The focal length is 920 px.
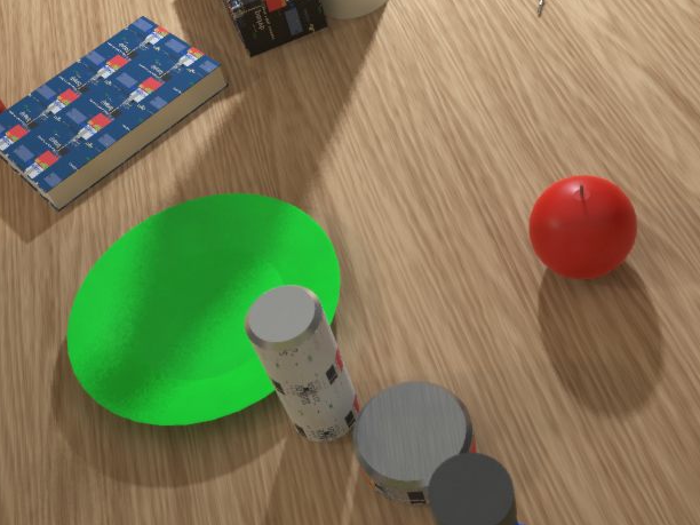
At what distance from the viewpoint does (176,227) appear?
0.840 meters

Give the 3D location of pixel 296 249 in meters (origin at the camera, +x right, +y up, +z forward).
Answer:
(-0.046, 0.011, 0.796)

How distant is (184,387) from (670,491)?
373 mm

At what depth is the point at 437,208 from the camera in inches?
31.87

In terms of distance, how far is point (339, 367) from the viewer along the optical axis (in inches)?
25.11

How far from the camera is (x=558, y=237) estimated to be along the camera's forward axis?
2.251 feet

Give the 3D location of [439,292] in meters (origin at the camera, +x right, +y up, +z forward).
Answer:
(0.074, -0.024, 0.752)

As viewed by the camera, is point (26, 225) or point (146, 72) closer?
point (26, 225)

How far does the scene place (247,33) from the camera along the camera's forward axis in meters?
0.978

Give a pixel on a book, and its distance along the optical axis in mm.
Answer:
(103,110), 949 mm

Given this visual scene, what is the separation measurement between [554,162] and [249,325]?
1.154 feet

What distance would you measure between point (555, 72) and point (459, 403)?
0.390 m

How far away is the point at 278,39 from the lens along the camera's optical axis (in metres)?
0.996

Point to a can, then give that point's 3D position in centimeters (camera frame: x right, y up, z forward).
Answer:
[410,438], at (4.2, -12.2, 63.5)

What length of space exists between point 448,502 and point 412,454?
0.312 metres

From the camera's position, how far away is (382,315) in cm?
74.9

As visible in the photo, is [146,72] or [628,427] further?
[146,72]

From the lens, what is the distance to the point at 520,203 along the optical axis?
2.605 feet

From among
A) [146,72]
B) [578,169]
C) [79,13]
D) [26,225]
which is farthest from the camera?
[79,13]
